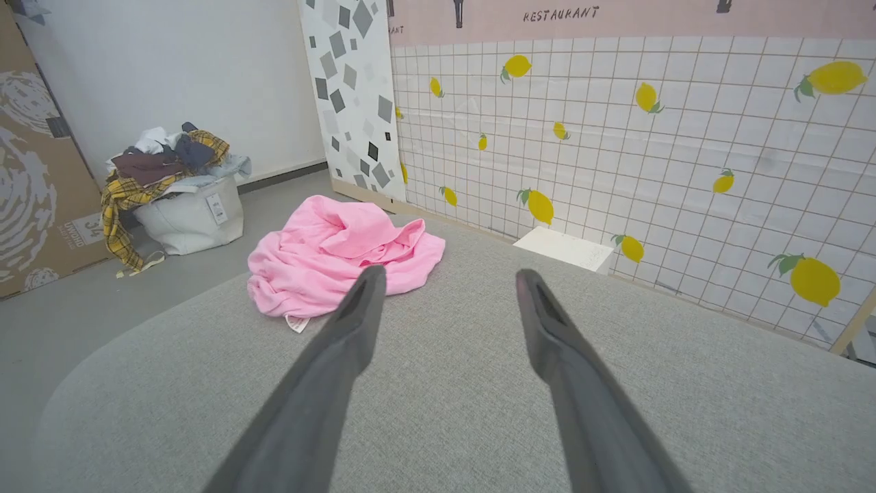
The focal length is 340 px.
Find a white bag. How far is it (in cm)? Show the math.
Position in the image: (193, 221)
Edge pixels: (183, 193), (202, 250)
Apparent size = sqrt((202 - 183)^2 + (250 - 193)^2) = 60 px
Physical size: about 23.7 cm
Depth = focal length * physical size / apparent size = 340 * 23.7 / 60 = 134.3 cm
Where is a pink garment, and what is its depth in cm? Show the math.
Position in the image: (339, 237)
Edge pixels: (252, 273), (424, 226)
Apparent size = sqrt((424 - 252)^2 + (273 - 226)^2) = 178 px
Physical size: about 22.0 cm
Depth = focal length * physical size / apparent size = 340 * 22.0 / 178 = 42.0 cm
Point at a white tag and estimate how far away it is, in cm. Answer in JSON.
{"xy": [214, 203], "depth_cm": 127.8}
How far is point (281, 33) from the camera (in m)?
1.69
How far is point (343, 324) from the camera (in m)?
0.08
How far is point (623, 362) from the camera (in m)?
0.28
